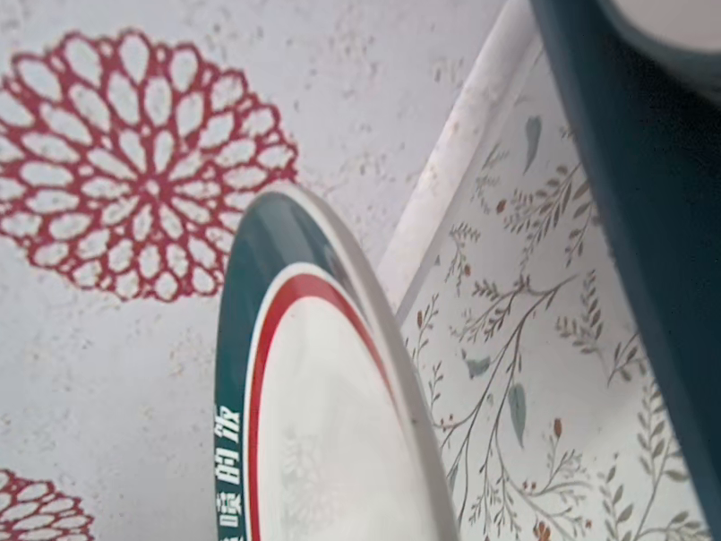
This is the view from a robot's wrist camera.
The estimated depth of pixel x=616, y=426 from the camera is 239 millimeters.
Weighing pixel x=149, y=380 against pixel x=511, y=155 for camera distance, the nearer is pixel x=511, y=155.
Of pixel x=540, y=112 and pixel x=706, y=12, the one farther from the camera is pixel x=540, y=112.
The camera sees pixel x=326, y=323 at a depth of 160 millimeters.
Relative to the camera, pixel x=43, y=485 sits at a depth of 536 millimeters.
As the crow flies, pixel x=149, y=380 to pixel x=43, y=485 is 138 millimeters.
